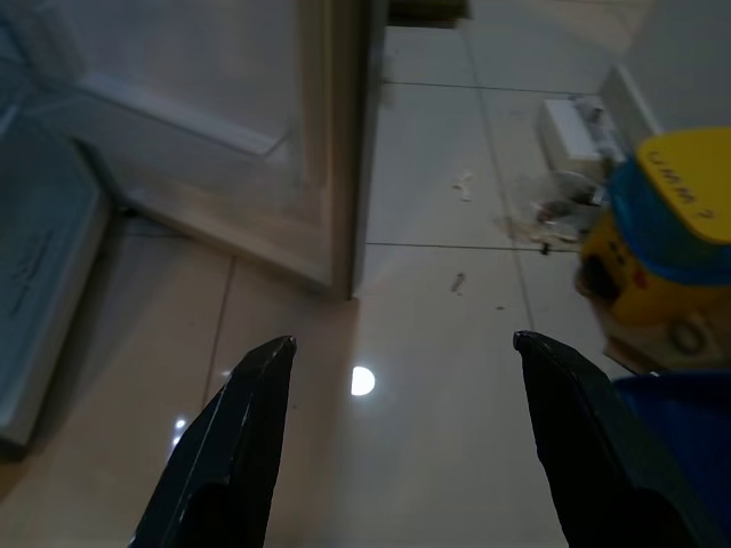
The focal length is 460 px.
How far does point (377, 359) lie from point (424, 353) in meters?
0.091

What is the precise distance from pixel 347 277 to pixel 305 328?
0.144 meters

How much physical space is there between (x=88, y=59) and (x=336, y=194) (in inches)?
16.02

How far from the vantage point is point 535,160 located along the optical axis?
121.5 centimetres

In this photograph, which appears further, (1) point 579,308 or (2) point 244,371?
(1) point 579,308

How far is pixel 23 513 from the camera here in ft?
2.263

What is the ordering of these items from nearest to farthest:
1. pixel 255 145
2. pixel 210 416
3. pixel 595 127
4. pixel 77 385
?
pixel 210 416 → pixel 255 145 → pixel 77 385 → pixel 595 127

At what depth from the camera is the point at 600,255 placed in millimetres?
967

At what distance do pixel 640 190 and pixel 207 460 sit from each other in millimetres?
912

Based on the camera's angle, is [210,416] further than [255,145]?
No

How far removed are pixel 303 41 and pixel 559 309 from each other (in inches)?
29.40

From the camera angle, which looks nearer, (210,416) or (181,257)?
(210,416)

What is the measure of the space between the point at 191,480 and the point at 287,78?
53.8 cm

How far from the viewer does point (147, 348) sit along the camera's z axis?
0.845m

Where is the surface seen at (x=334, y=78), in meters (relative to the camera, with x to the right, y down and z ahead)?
(-0.034, -0.200, 0.488)

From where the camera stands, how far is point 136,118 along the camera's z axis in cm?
66.0

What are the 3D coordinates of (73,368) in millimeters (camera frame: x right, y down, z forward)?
(-517, 179, 815)

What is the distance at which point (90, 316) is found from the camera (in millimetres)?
866

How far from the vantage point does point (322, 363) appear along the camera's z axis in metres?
0.855

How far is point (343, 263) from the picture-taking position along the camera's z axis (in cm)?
78.2

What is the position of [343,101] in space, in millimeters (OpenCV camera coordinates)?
(-25, -183, 510)

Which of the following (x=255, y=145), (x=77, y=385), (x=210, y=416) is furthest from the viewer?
(x=77, y=385)

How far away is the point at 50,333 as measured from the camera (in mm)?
765
